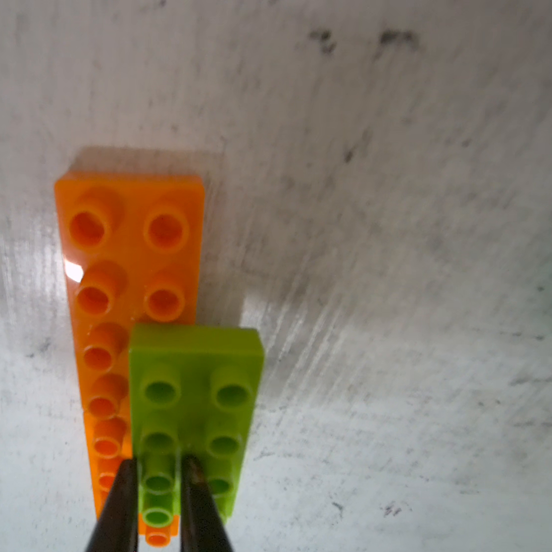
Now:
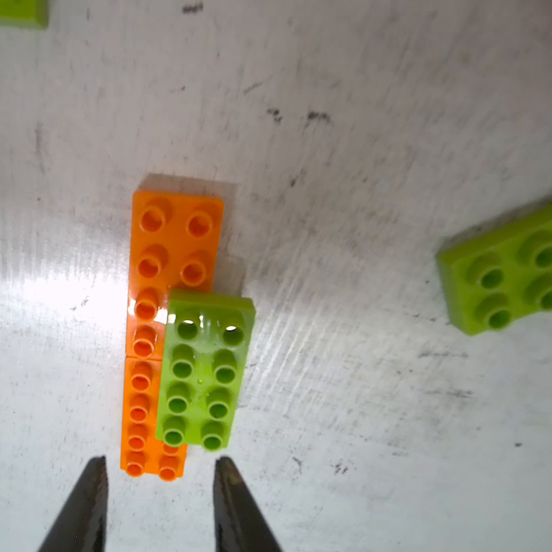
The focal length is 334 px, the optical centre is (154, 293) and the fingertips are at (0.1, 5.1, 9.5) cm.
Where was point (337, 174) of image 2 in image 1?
[422, 136]
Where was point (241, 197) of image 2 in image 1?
[265, 184]
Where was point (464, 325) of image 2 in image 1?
out of view
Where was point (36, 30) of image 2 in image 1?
out of view
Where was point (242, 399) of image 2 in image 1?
[268, 449]
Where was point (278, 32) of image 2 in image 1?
out of view
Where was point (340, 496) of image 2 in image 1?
[389, 536]
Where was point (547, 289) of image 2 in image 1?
out of view
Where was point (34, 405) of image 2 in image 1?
[0, 468]
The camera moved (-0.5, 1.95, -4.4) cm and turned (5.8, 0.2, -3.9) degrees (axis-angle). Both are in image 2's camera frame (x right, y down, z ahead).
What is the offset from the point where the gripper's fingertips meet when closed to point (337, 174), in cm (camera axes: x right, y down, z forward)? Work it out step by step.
Match in image 1: (422, 136)
Lens distortion: small
Corrected for the turn = (422, 136) rotated by (-5.8, -0.2, 3.9) degrees = (418, 193)
Shift in x = 418 − 337 = 81 px
Pixels from centre = 418 − 154 = 264 px
Depth = (focal length × move right − pixels from centre × move ahead) / shift = (334 × (-0.5) − 264 × (-4.4)) / 81 = (-167 − (-1161.6)) / 81 = 994.6 / 81 = 12.3 cm
Right of the camera ≈ 6.7 cm
Down from the camera ≈ -4.1 cm
From the fingertips = (right, down, depth) − fingertips = (6.7, -4.1, 12.3) − (0.1, 5.1, 9.5) = (6.6, -9.2, 2.8) cm
Would closing now pinch that exact spot? no
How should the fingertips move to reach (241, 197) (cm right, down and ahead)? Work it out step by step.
Match in image 1: (265, 184)
Lens distortion: small
Corrected for the turn = (265, 184) rotated by (-5.8, -0.2, 3.9) degrees = (267, 228)
Shift in y = 228 − 197 = 31 px
Pixels from centre = 228 − 293 = -65 px
Depth = (focal length × move down − pixels from centre × move ahead) / shift = (334 × 1.95 − (-65) × (-4.4)) / 31 = (651.3 − 286) / 31 = 365.3 / 31 = 11.8 cm
Right of the camera ≈ 3.1 cm
Down from the camera ≈ -3.2 cm
From the fingertips = (right, down, depth) − fingertips = (3.1, -3.2, 11.8) − (0.1, 5.1, 9.5) = (3.0, -8.3, 2.3) cm
Would closing now pinch that exact spot? no
